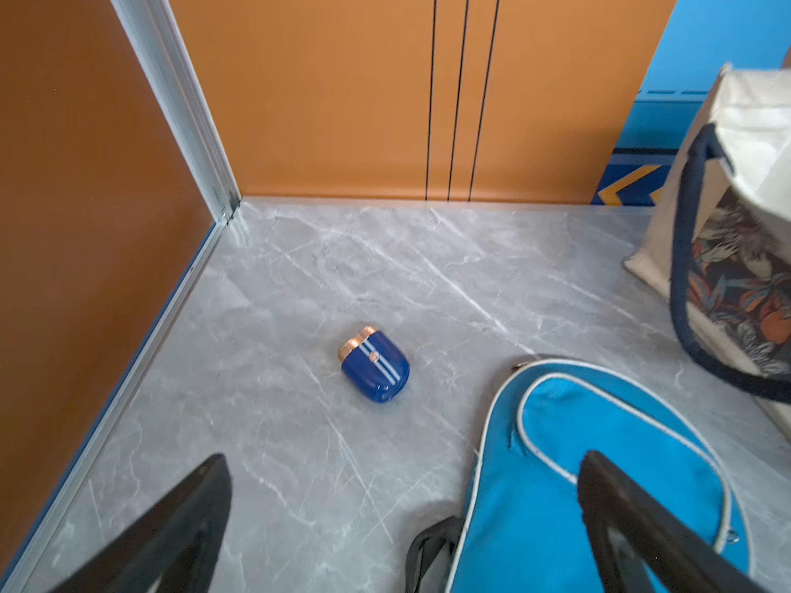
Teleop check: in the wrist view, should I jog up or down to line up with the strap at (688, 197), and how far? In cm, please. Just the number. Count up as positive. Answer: 0.6
